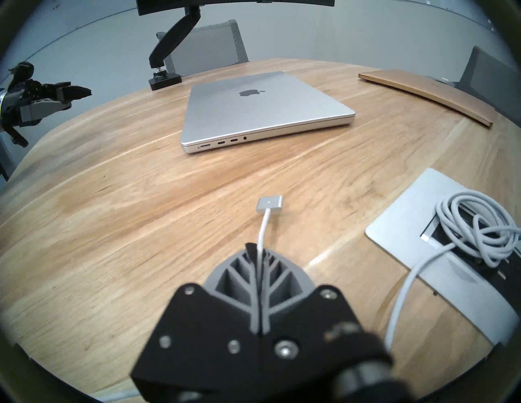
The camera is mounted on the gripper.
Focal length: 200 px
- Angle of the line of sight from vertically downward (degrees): 46
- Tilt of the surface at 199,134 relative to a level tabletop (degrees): 0
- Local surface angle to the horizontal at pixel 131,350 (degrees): 0
